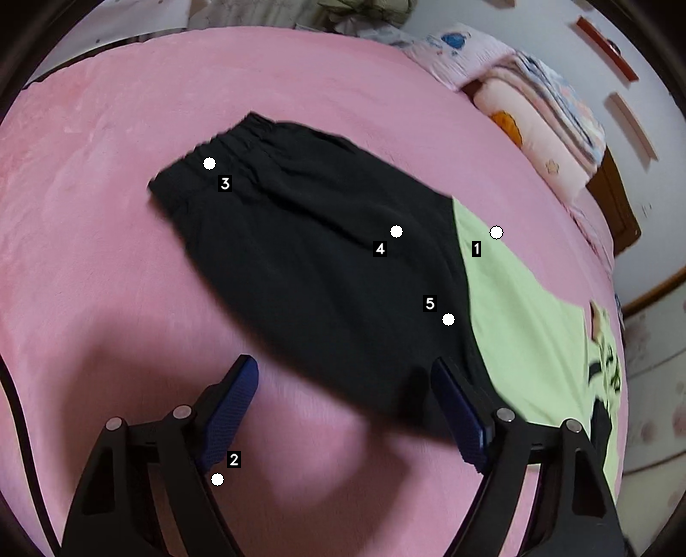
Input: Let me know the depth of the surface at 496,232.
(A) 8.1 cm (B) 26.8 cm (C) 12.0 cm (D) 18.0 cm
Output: B
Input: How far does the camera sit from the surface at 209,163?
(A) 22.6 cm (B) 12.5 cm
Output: B
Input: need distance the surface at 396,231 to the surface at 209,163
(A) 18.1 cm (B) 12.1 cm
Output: B
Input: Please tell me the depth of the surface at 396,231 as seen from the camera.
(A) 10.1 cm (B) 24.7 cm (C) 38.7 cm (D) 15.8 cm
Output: D
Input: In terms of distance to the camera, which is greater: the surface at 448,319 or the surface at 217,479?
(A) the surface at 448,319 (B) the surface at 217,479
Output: A
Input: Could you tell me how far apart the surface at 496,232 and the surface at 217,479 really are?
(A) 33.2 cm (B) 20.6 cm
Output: A
